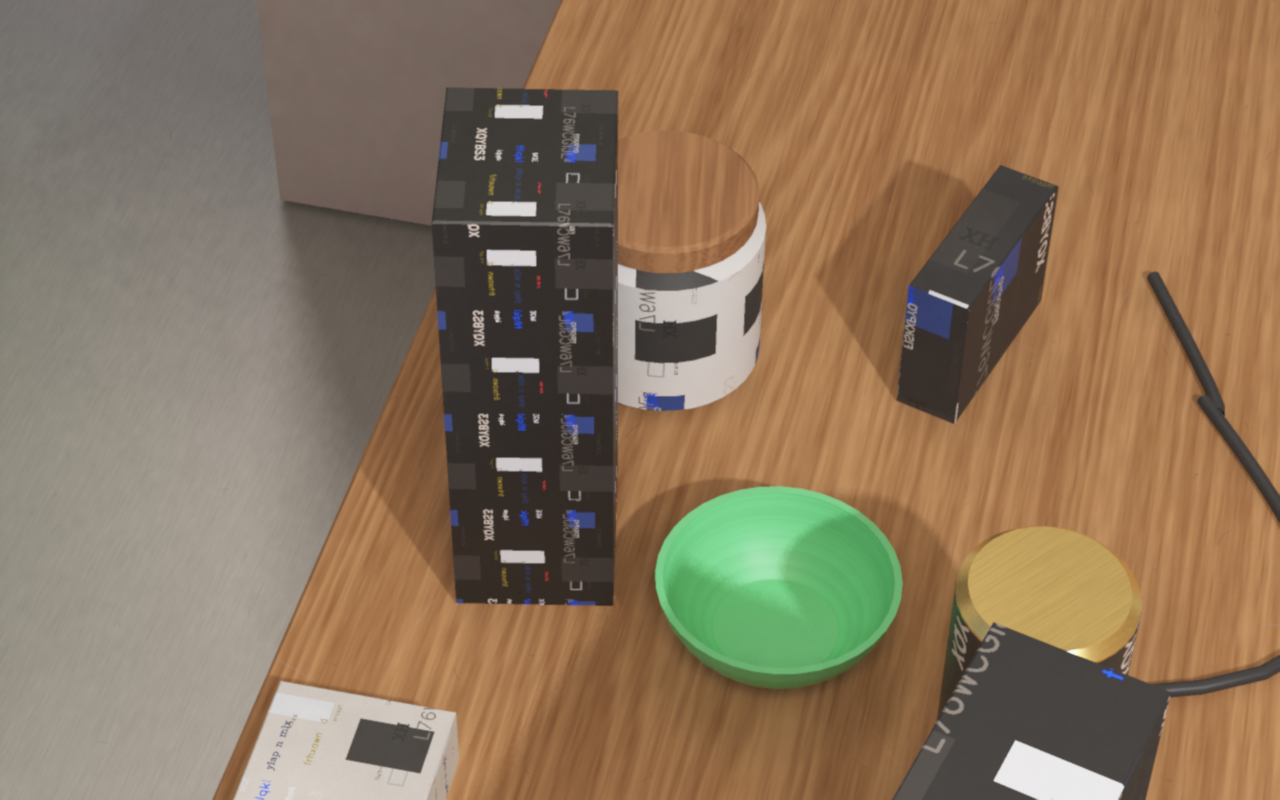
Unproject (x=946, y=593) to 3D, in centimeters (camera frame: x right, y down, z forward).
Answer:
(12.6, 8.0, 111.3)

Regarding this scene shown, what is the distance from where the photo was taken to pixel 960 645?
96.1cm

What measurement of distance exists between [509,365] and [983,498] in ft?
0.81

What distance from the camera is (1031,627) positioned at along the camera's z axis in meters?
0.94

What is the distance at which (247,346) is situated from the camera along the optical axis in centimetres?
236.1

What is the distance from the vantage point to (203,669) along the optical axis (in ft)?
6.92

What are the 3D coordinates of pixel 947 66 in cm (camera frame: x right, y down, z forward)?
(15.5, -16.8, 135.7)

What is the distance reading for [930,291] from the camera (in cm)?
113.7

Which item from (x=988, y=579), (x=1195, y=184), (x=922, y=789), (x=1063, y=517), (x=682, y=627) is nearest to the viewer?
(x=922, y=789)

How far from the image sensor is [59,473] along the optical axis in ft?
7.39

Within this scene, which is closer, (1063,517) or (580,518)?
(580,518)

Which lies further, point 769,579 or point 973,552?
point 769,579

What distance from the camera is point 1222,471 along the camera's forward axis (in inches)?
45.77

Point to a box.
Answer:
[529, 341]

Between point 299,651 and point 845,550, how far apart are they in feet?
0.74

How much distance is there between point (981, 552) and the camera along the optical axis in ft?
3.17

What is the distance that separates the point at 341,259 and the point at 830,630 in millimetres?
1408

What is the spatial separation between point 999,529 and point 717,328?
147 mm
